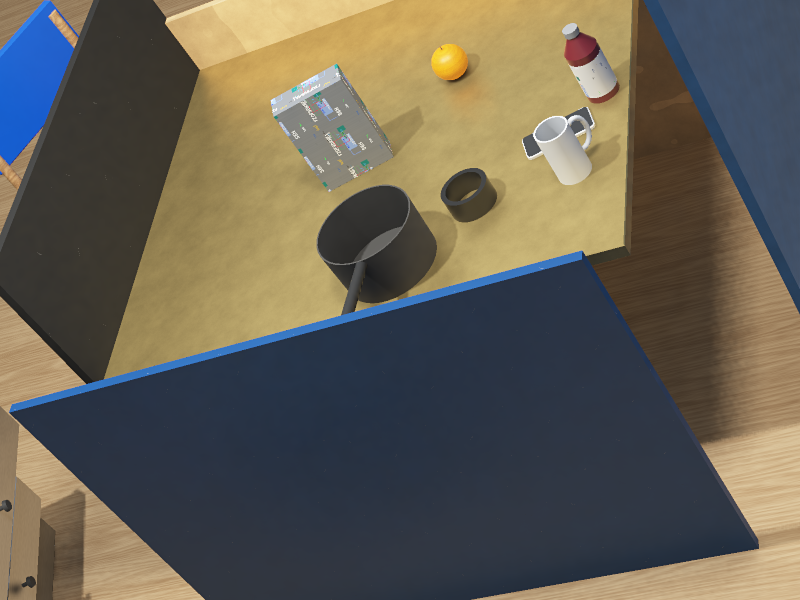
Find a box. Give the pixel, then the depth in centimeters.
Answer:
(332,128), 322.8 centimeters

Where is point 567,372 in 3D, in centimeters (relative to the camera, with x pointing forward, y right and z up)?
(274.4, 28.6, -12.4)

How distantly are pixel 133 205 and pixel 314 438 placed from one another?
84.2 cm

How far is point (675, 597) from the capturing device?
3.082 m

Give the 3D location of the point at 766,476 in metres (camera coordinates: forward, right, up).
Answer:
(3.164, 0.721, -0.347)

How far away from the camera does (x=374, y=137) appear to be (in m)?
3.258

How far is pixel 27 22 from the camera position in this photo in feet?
13.576

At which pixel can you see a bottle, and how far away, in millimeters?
(589, 65), 3022 millimeters

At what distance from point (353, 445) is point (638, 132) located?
1.337m

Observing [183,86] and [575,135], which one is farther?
[183,86]

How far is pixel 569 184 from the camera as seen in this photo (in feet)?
9.738

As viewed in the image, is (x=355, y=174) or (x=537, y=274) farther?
(x=355, y=174)

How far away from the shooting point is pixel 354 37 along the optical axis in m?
3.680

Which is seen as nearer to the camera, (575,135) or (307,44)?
(575,135)

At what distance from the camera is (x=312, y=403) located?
9.487 feet

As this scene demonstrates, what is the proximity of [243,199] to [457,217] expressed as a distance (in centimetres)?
61.4

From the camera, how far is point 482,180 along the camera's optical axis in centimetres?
302.4

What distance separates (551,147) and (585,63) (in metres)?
0.217

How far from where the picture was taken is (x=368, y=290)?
9.810 feet
